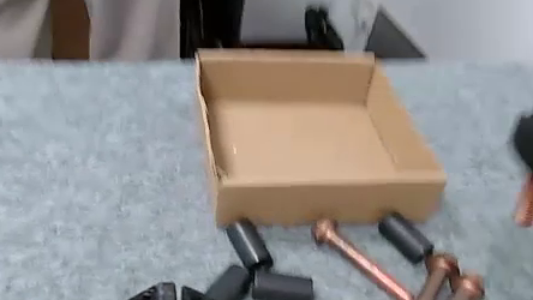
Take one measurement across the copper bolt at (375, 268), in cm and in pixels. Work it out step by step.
Actual span ≈ 7.1 cm
Edges: (314, 224), (412, 294)
Span in pixels = √((412 - 314)² + (294 - 224)²) = 120 px
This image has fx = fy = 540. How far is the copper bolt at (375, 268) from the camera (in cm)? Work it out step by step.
Depth = focal length × actual span / span in pixels = 540 × 7.1 / 120 = 31.9 cm
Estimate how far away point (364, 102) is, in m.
0.446
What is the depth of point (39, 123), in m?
0.436
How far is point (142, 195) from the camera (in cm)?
37.7
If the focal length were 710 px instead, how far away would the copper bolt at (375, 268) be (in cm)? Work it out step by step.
Depth = focal length × actual span / span in pixels = 710 × 7.1 / 120 = 42.0 cm
